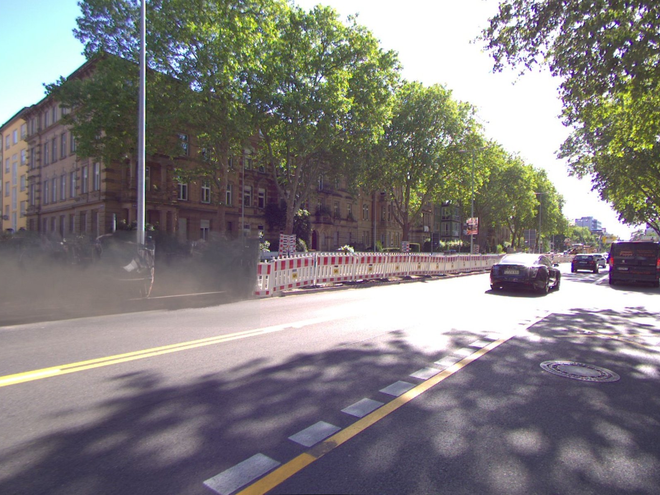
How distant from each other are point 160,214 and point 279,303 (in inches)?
995

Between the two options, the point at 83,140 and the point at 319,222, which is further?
the point at 319,222

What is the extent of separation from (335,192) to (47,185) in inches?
1264

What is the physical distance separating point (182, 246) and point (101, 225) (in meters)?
5.92

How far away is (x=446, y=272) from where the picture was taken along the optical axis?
22.4 meters

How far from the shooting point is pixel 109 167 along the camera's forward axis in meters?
29.6

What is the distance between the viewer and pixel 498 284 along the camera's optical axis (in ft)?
50.1

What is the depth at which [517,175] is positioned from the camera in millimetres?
68553

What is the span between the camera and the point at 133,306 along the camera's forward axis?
351 inches

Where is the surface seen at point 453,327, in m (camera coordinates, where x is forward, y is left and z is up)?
(7.45, -2.24, -1.40)

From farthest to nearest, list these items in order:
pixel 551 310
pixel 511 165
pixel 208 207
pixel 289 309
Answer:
pixel 511 165
pixel 208 207
pixel 551 310
pixel 289 309

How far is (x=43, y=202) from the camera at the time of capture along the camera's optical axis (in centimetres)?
3915

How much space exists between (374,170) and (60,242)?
105ft

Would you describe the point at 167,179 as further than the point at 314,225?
No

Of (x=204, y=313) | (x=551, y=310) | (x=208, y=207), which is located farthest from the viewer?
(x=208, y=207)

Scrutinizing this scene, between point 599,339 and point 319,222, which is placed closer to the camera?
point 599,339

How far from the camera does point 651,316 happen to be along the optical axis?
9.46m

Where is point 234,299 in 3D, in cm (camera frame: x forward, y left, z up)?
(1006, 239, -125)

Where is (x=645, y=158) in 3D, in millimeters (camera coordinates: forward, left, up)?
(38261, -29125, 7867)

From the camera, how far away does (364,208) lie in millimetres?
61619

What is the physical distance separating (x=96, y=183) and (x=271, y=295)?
25.6 metres

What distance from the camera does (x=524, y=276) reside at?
1461cm

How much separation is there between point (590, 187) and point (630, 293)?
36995 millimetres
